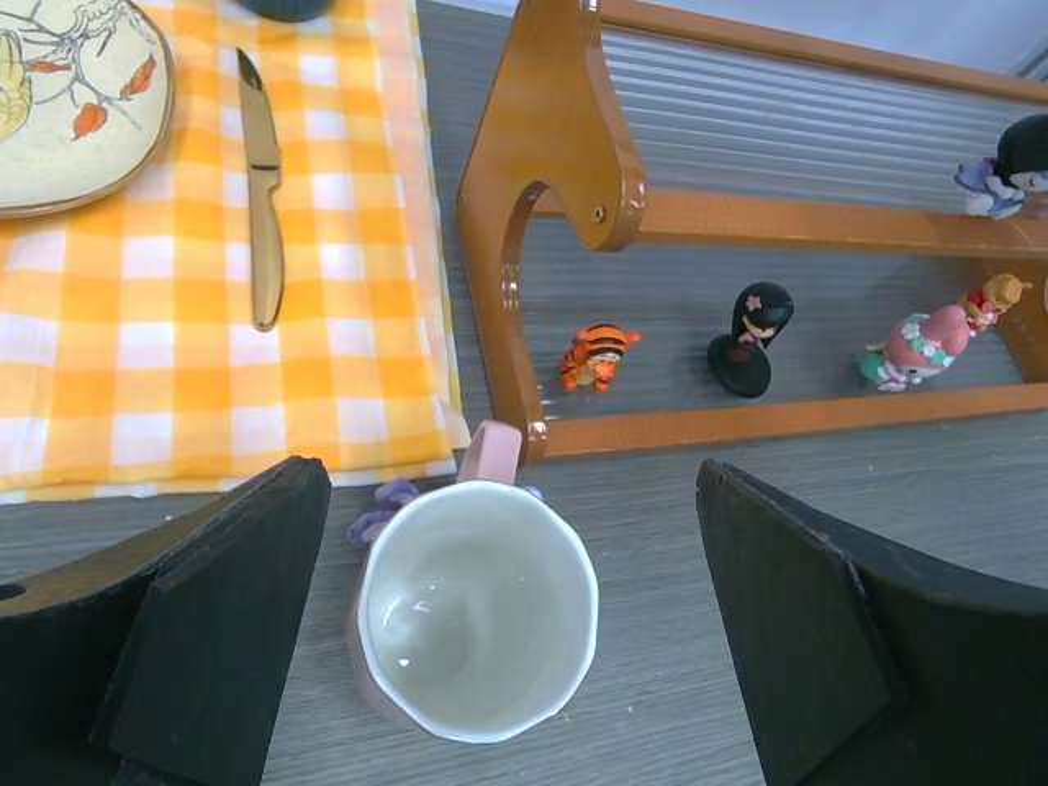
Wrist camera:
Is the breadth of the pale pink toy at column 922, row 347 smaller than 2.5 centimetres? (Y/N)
N.
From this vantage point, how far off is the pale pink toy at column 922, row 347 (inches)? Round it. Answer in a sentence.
From where the picture was taken, the pale pink toy at column 922, row 347 is about 16 inches away.
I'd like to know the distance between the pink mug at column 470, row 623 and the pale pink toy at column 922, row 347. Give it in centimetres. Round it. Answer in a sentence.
The distance from the pink mug at column 470, row 623 to the pale pink toy at column 922, row 347 is 33 centimetres.
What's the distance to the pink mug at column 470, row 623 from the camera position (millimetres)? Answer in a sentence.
Relative to the camera, the pink mug at column 470, row 623 sits at a depth of 303 millimetres.
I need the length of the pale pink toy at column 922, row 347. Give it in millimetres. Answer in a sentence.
The true length of the pale pink toy at column 922, row 347, not its pixel size, is 72 millimetres.
